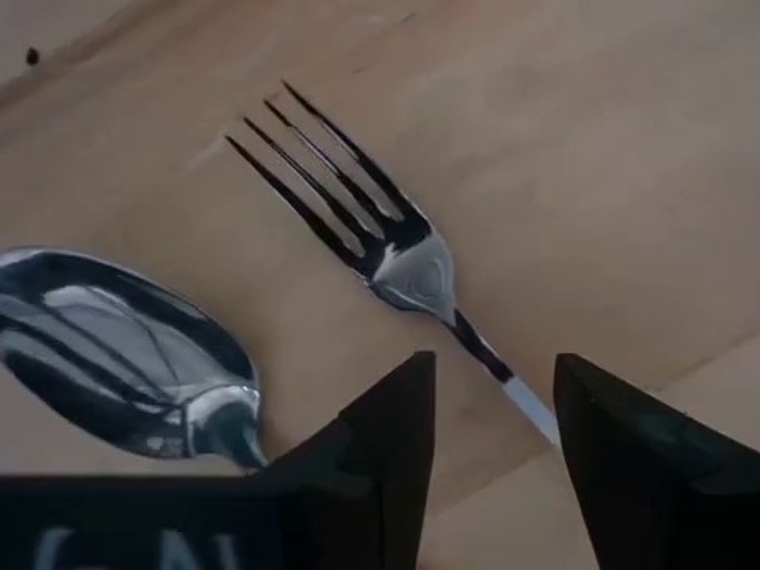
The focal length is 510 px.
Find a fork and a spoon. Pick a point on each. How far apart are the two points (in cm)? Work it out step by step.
Fork: pixel (380, 255), depth ≈ 12.0 cm
Spoon: pixel (111, 357), depth ≈ 11.5 cm
Offset in the image plane ≈ 6.5 cm
Depth offset = 12.0 - 11.5 = 0.5 cm
Total distance = sqrt(offset in the image plane^2 + depth offset^2) = sqrt(6.5^2 + 0.5^2) = 6.5 cm
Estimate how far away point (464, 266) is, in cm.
12.2
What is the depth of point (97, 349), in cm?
11.4
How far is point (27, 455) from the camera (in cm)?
12.9
